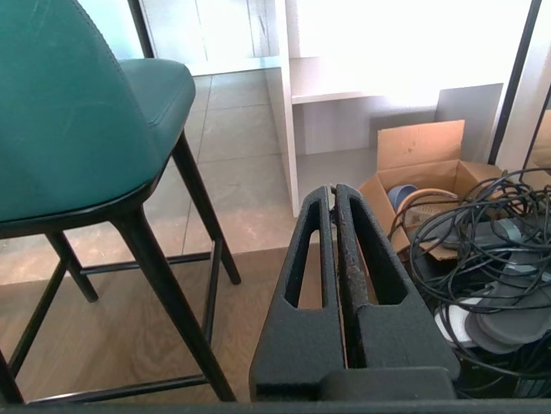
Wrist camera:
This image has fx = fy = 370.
For this image, determine the depth of point (34, 178). A rough figure will do. Tell me briefly.
Depth: 0.39 meters.

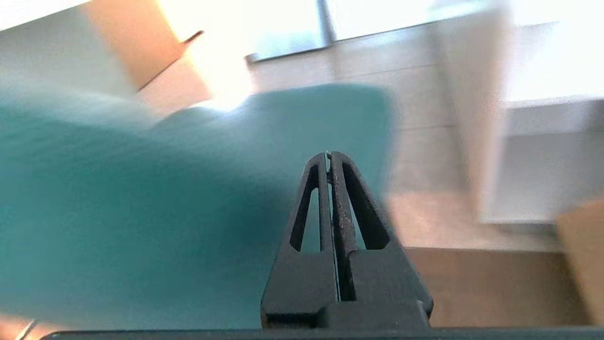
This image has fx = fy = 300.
For this image, determine the depth of point (567, 227). A rough figure will do. Tell me briefly.
Depth: 0.68 meters.

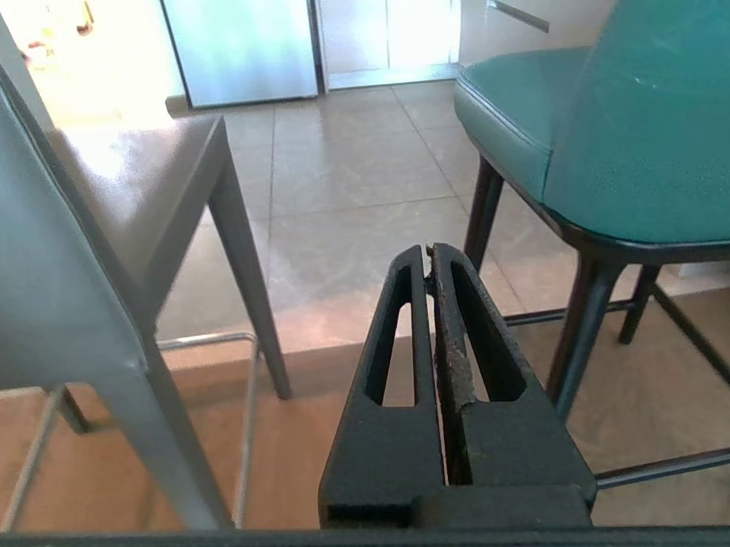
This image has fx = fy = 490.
For this image, determine the depth of point (520, 86). A rough figure will do. Tell me briefly.
Depth: 0.55 meters.

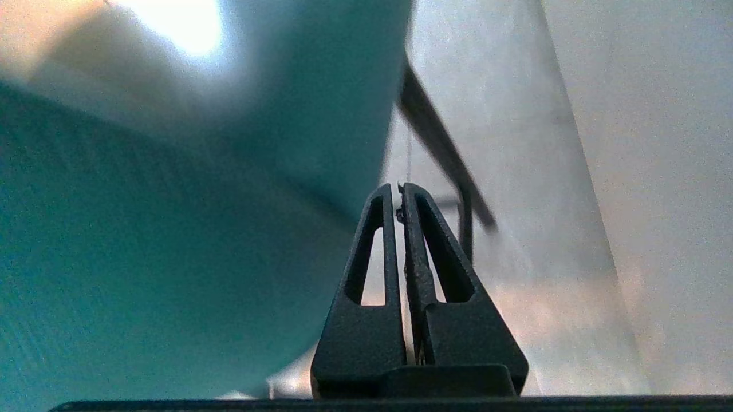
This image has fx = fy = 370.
For this image, determine the depth of point (405, 166). A rough figure will do. Tell me briefly.
Depth: 0.91 meters.

